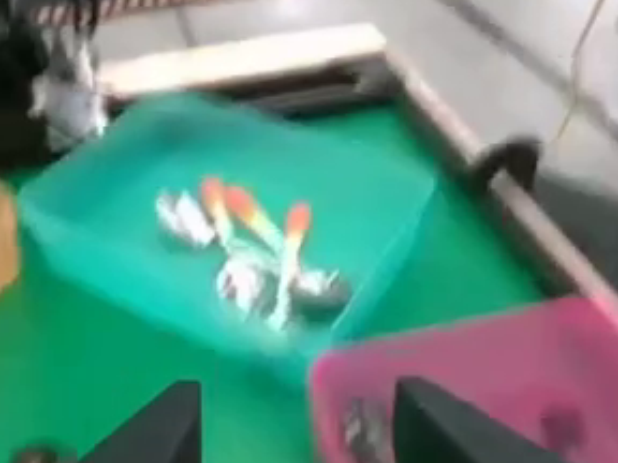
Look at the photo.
I'm trying to tell which is farther from the camera, the spot at pixel column 249, row 350 or the spot at pixel column 209, row 181.
A: the spot at pixel column 249, row 350
B: the spot at pixel column 209, row 181
B
I'm trying to tell which is farther from the camera, the spot at pixel column 43, row 138 or the spot at pixel column 301, row 20.
A: the spot at pixel column 301, row 20
B: the spot at pixel column 43, row 138
A
I'm trying to tell which is farther from the camera, the spot at pixel column 571, row 61 or the spot at pixel column 578, row 376.
A: the spot at pixel column 578, row 376
B: the spot at pixel column 571, row 61
B
what depth is the spot at pixel column 453, row 178 at
A: 310 millimeters
B: 624 millimeters
B
What's the 3D distance the spot at pixel column 249, row 350 to the spot at pixel column 571, row 61?
A: 5035 millimeters
B: 2424 millimeters
C: 562 millimeters
D: 1167 millimeters
B
